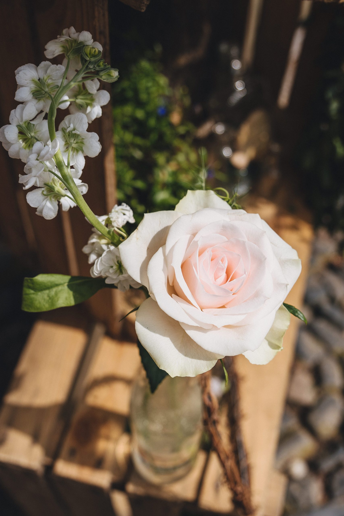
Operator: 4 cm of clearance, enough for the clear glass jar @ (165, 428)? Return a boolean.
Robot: False
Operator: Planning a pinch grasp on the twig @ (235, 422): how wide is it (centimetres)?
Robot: I'd estimate 0.9 cm.
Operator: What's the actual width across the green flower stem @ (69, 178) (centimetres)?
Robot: Best guess: 0.4 cm.
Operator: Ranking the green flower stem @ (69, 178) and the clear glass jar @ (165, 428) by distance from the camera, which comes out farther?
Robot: The clear glass jar is more distant.
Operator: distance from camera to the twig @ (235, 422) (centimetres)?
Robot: That's 44.3 cm.
